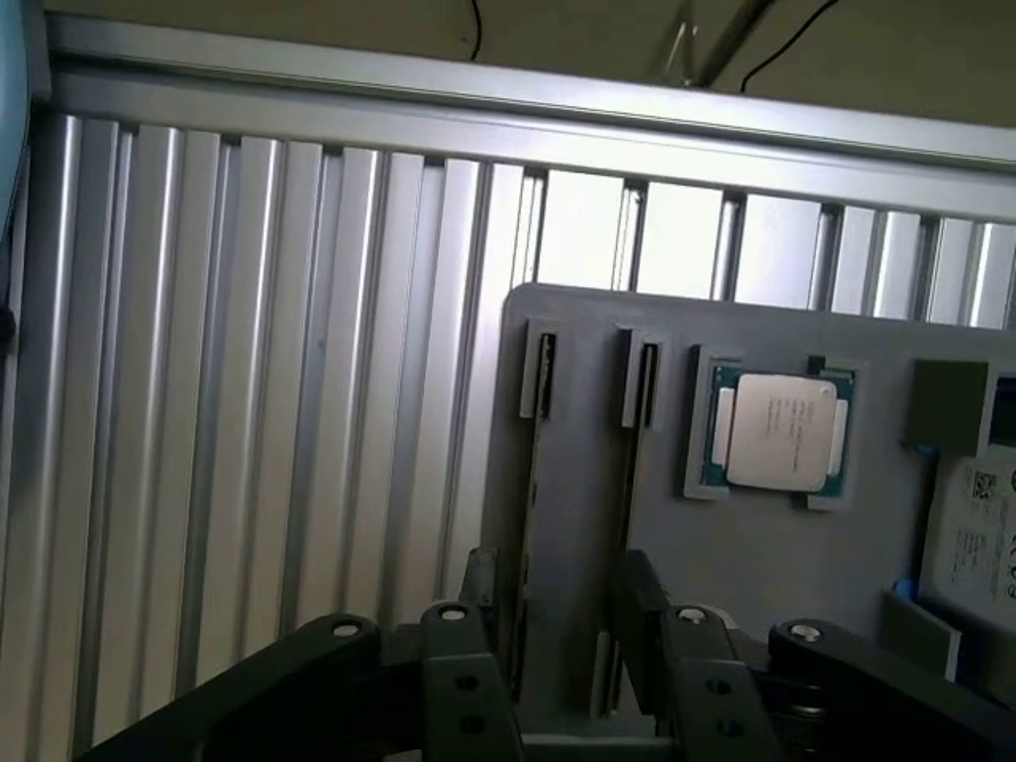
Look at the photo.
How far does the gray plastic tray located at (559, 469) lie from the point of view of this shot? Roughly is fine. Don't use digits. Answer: twenty-five centimetres
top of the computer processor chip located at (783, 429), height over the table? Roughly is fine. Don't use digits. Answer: two centimetres
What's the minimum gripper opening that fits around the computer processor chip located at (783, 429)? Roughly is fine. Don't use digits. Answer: four centimetres
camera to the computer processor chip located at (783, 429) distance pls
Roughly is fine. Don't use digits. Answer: twenty-three centimetres
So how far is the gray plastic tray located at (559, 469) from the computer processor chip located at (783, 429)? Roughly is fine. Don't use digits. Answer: eight centimetres
